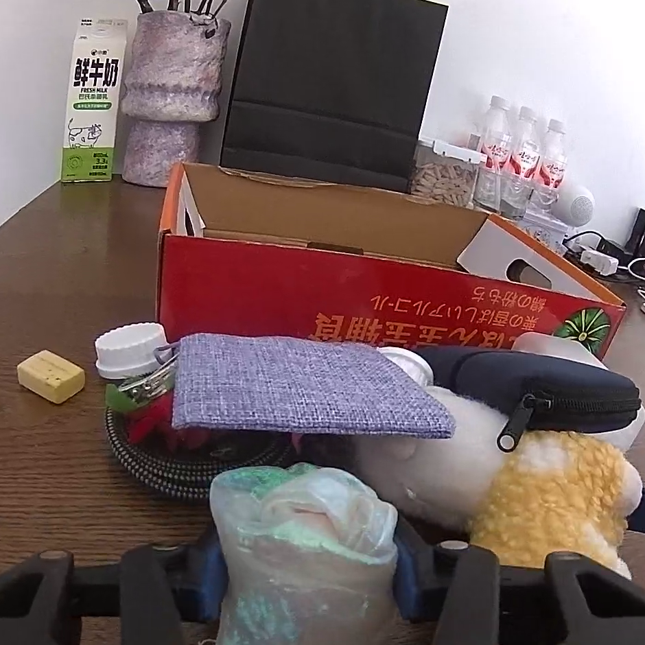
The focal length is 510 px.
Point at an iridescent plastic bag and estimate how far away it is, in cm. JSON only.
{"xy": [306, 537], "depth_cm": 11.5}
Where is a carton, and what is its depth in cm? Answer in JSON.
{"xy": [100, 38], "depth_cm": 50.3}
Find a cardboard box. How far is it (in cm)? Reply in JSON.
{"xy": [256, 255], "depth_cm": 25.7}
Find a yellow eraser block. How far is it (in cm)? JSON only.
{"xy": [47, 373], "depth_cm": 23.1}
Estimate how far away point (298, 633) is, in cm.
11.3
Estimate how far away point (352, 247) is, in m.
0.507
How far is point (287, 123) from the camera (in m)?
0.600
